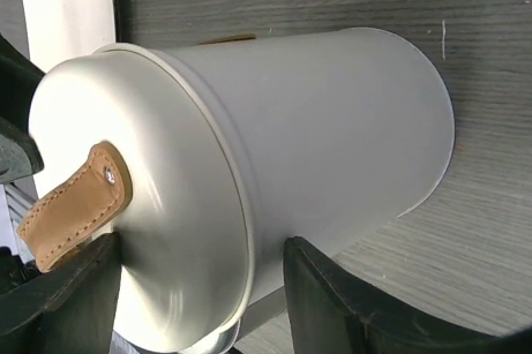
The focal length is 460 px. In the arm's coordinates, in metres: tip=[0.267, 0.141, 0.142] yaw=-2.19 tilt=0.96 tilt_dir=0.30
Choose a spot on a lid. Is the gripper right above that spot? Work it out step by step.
Lid: pixel (186, 277)
Going straight down, the gripper lands at: (203, 243)
Offset right in the image ≈ 0.014 m (measured in the arm's xy plane; from this camera angle, the point appears left of the landing spot)
Offset up in the image ≈ 0.001 m
Image right, in the arm's axes = (cos(yaw), sin(yaw)) = (cos(-2.19), sin(-2.19)) = (-0.580, -0.814)
Image up, in the arm's axes = (-sin(yaw), cos(yaw)) = (0.814, -0.580)
Move = offset right * image right + offset up * image up = 0.014 * (-0.580, -0.814) + 0.001 * (0.814, -0.580) = (-0.007, -0.012) m
Goal = tip + move = (0.267, 0.141) + (-0.007, -0.012) = (0.260, 0.129) m
Distance to move = sqrt((-0.007)^2 + (-0.012)^2) = 0.014 m
Lined up (within 0.02 m)? 0.014 < 0.02, so yes
